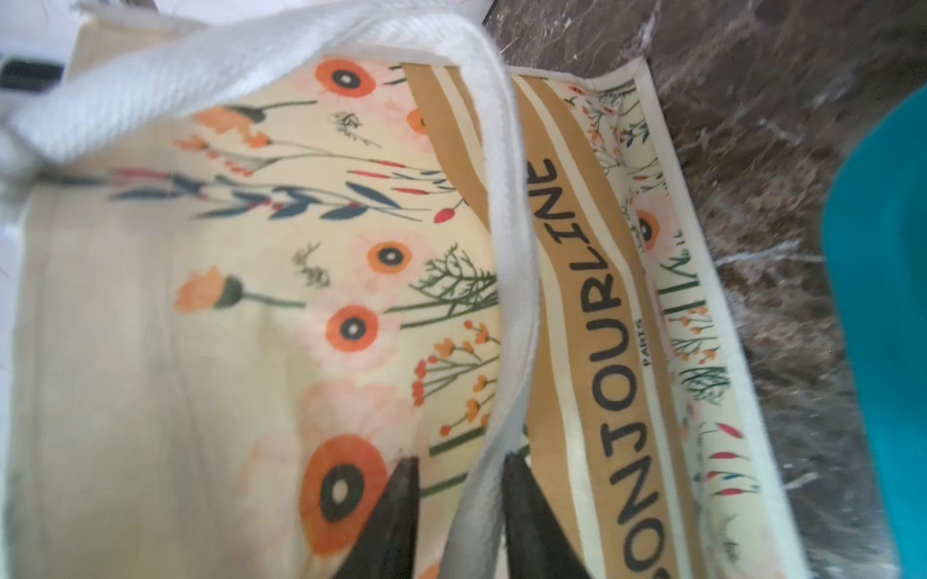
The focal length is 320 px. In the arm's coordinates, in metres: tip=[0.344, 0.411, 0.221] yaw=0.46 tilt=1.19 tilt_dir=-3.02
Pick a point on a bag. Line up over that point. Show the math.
Bag: pixel (285, 322)
Spot straight below the gripper: (805, 361)
Error right in the image ≈ -0.030 m
Error up in the image ≈ 0.039 m
Image right, in the arm's axes = (cos(yaw), sin(yaw)) = (cos(0.46), sin(0.46)) = (0.896, 0.444)
Image up, in the arm's axes = (-sin(yaw), cos(yaw)) = (-0.444, 0.896)
Move = error right × image right + error up × image up = -0.030 × (0.896, 0.444) + 0.039 × (-0.444, 0.896) = (-0.044, 0.022) m
New position = tip + move = (0.344, 0.411) + (-0.044, 0.022) = (0.300, 0.433) m
Distance to move = √((-0.044)² + 0.022²) = 0.049 m
Lined up already (within 0.02 m)? 0.049 ≥ 0.02, so no
